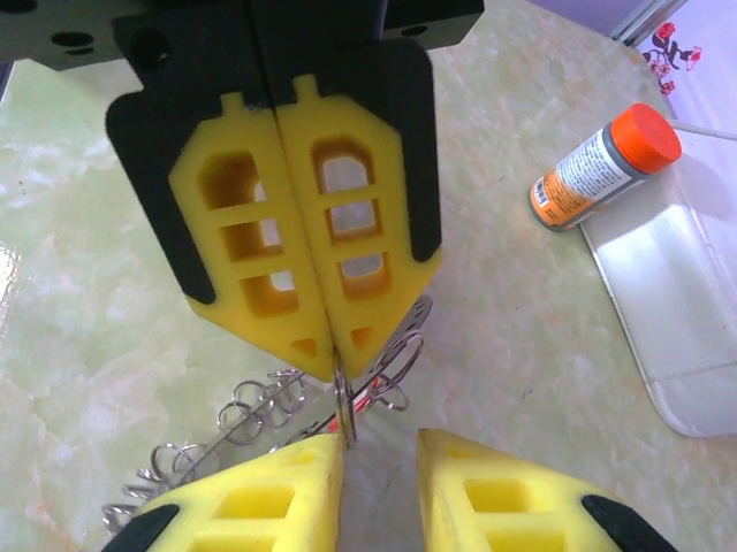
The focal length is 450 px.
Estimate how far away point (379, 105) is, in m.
0.073
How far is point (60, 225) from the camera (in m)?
0.233
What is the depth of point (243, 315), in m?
0.090
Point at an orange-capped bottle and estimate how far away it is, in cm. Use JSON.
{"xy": [638, 144], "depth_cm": 31.4}
